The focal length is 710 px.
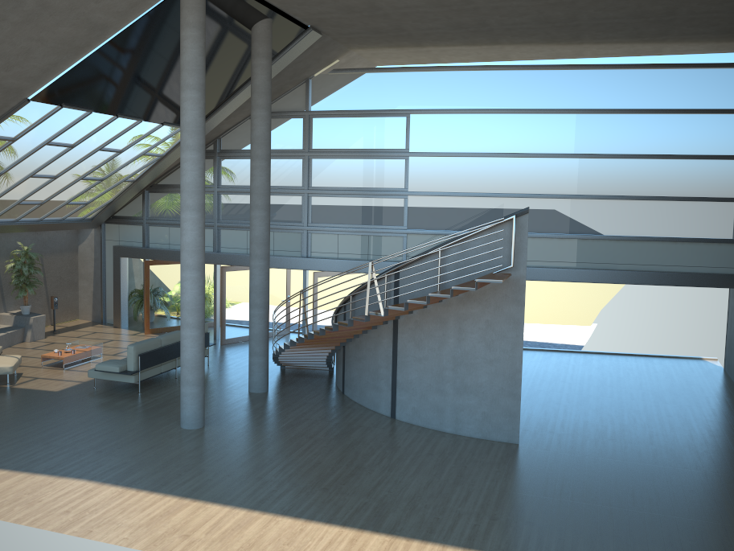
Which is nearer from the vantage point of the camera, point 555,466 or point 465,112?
point 555,466

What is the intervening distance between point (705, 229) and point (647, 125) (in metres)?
2.59

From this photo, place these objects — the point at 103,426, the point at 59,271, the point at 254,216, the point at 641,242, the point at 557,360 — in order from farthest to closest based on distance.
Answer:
the point at 59,271
the point at 557,360
the point at 641,242
the point at 254,216
the point at 103,426

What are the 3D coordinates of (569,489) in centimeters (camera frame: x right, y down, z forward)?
(264, 278, 938)

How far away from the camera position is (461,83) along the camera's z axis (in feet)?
52.5

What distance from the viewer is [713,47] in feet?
50.6

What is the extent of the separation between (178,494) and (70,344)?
843 cm

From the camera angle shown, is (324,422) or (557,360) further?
(557,360)

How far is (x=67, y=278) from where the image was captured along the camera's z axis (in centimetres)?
2030

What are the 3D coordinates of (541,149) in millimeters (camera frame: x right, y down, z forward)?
(3872, -2804, 15841)

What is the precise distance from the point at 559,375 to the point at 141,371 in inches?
342

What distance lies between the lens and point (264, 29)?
42.1ft

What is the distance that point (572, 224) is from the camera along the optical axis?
15925 millimetres

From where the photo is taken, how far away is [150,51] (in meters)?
12.0

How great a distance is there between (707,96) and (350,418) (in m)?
10.3

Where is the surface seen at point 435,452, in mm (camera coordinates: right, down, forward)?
(1009, 2612, 10605)

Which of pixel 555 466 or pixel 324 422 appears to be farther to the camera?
pixel 324 422

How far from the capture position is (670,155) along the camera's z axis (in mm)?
15400

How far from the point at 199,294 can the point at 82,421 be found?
9.62 ft

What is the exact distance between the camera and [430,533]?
8031mm

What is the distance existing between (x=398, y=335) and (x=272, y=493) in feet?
12.6

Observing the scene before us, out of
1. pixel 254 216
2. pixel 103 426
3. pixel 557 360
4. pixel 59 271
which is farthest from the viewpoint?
pixel 59 271

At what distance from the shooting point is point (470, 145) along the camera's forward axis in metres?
16.1
